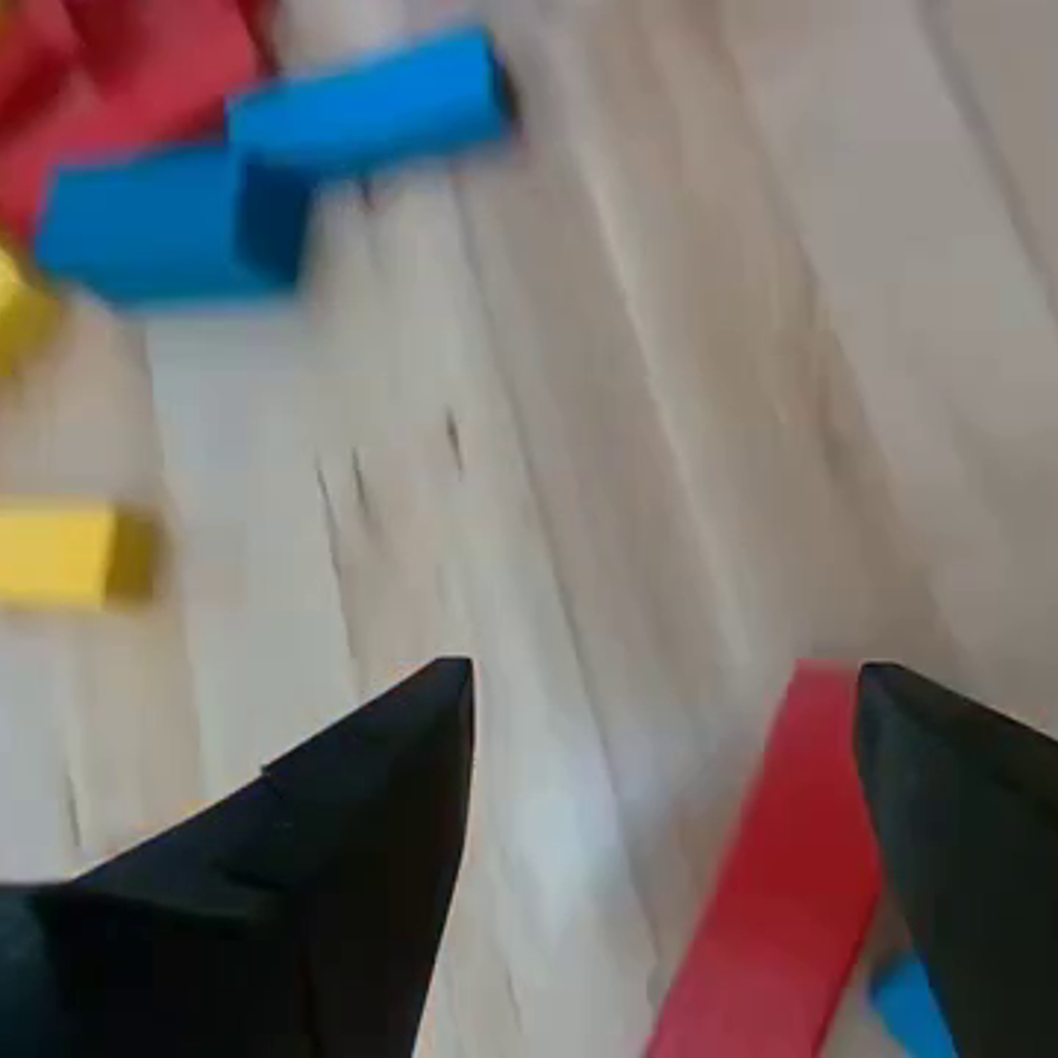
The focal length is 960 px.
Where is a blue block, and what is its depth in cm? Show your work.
Location: (415, 104)
Edges: (356, 65), (383, 164)
Size in the image = √((383 - 356)² + (164 - 65)²) = 103 px
True size ≈ 2.6 cm
Distance = focal length · true size / size in the image = 960 · 2.6 / 103 = 24.2 cm
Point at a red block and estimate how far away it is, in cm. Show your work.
Location: (783, 930)
Edges: (731, 855), (871, 910)
Size in the image = √((871 - 731)² + (910 - 855)²) = 150 px
True size ≈ 2.8 cm
Distance = focal length · true size / size in the image = 960 · 2.8 / 150 = 17.9 cm
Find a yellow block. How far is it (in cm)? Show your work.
Location: (30, 556)
Edges: (15, 604), (20, 508)
Size in the image = √((20 - 15)² + (604 - 508)²) = 96 px
True size ≈ 2.5 cm
Distance = focal length · true size / size in the image = 960 · 2.5 / 96 = 25.0 cm
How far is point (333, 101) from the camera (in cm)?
24.7
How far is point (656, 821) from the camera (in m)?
0.203
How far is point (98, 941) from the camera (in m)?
0.037
